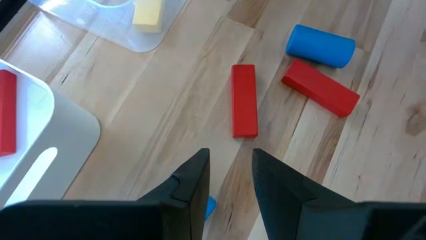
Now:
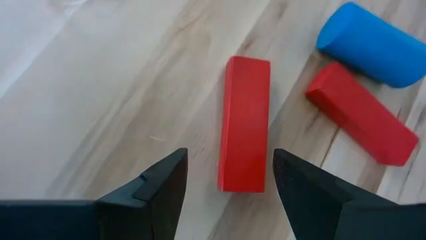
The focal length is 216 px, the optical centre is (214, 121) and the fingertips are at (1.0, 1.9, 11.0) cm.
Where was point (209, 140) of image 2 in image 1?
[226, 112]
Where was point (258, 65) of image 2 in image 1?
[247, 67]
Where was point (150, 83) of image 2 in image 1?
[191, 86]
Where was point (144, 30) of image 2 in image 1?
[185, 60]
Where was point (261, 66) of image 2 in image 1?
[249, 68]
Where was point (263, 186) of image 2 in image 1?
[257, 130]
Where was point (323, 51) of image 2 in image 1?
[290, 53]
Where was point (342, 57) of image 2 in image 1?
[303, 55]
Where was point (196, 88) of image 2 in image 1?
[216, 85]
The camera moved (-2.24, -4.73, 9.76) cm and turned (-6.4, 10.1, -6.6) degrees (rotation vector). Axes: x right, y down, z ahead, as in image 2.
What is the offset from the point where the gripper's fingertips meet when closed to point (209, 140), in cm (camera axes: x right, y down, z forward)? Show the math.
In image 1: (226, 112)
Lens distortion: small
Corrected for the turn = (226, 112) rotated by (6.4, -10.1, 6.6) degrees = (190, 87)
Shift in y = 87 − 140 = -53 px
Pixels from centre = 87 − 121 = -34 px
Depth = (focal length × move down − pixels from centre × move ahead) ÷ shift = (216 × (-4.73) − (-34) × 9.76) ÷ (-53) = (-1021.68 − (-331.84)) ÷ (-53) = -689.84 ÷ (-53) = 13.0 cm
Right of the camera = (x − centre x) × depth ÷ focal length = (209 − 214) × 13.0 ÷ 216 = -0.3 cm
Down from the camera = (y − centre y) × depth ÷ focal length = (140 − 121) × 13.0 ÷ 216 = 1.1 cm
From the fingertips = (right, down, depth) − fingertips = (-0.3, 1.1, 13.0) − (1.0, 1.9, 11.0) = (-1.3, -0.8, 2.0) cm
Between the fingers? no
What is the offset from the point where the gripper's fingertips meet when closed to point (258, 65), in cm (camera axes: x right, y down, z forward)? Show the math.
In image 1: (247, 67)
Lens distortion: small
Corrected for the turn = (247, 67) rotated by (6.4, -10.1, 6.6) degrees = (217, 44)
Shift in x = 217 − 258 = -41 px
Pixels from centre = 217 − 214 = 3 px
Depth = (focal length × move right − pixels from centre × move ahead) ÷ shift = (216 × (-2.24) − 3 × 9.76) ÷ (-41) = (-483.84 − 29.28) ÷ (-41) = -513.12 ÷ (-41) = 12.5 cm
Right of the camera = (x − centre x) × depth ÷ focal length = (258 − 214) × 12.5 ÷ 216 = 2.5 cm
Down from the camera = (y − centre y) × depth ÷ focal length = (65 − 121) × 12.5 ÷ 216 = -3.2 cm
From the fingertips = (right, down, depth) − fingertips = (2.5, -3.2, 12.5) − (1.0, 1.9, 11.0) = (1.5, -5.1, 1.5) cm
Between the fingers? no
